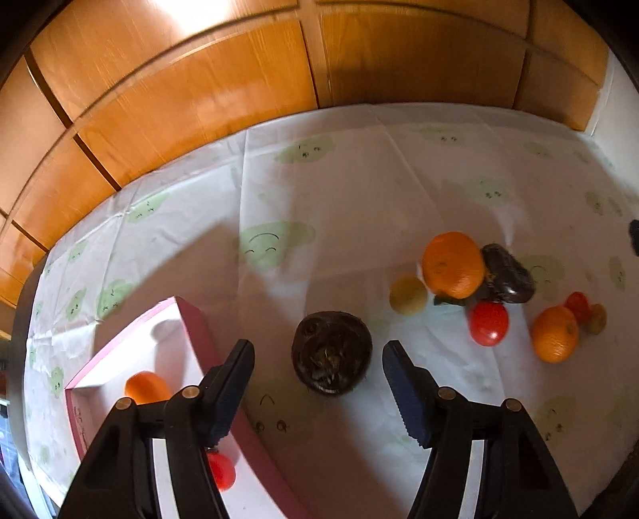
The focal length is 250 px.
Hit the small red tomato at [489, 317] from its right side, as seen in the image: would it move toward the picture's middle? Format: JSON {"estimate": "yes"}
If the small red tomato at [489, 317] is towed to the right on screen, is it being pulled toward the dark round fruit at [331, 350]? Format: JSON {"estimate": "no"}
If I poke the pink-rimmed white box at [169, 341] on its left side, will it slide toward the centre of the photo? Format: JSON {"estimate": "yes"}
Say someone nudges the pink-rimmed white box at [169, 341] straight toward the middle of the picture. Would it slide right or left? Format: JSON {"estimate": "right"}
